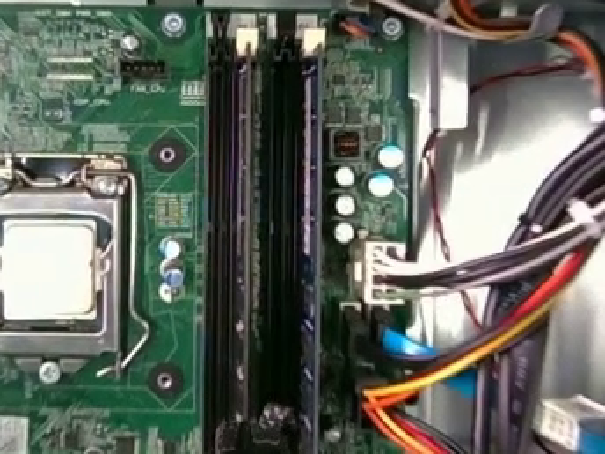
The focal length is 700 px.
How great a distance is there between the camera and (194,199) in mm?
230

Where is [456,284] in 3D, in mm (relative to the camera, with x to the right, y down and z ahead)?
(41, 15, 199)

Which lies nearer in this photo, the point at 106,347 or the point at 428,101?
the point at 106,347

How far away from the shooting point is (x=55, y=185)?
22.0 cm

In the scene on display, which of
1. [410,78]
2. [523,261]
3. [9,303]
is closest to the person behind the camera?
[523,261]

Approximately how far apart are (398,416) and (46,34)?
16.3cm

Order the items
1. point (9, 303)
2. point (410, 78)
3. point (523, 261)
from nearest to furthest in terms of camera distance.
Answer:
point (523, 261), point (9, 303), point (410, 78)

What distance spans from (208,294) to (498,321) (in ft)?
0.29

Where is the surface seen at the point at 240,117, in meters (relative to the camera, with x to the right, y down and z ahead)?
(-0.021, -0.036, 0.226)

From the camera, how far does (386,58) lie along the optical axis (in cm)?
23.6

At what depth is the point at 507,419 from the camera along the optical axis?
191 mm

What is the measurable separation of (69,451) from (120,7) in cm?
14.9

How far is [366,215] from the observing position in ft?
0.76

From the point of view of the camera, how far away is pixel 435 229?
25.0cm

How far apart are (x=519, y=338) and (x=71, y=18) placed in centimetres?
16.7

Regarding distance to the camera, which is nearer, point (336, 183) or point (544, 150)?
point (336, 183)

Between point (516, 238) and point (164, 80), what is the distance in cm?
11.8

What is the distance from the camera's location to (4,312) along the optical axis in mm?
219

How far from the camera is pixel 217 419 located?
0.23 m

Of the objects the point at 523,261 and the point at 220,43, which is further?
the point at 220,43

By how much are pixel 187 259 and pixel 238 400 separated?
0.160 ft

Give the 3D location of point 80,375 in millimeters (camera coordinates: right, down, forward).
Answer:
(-74, 50, 228)

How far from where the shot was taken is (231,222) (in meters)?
0.23
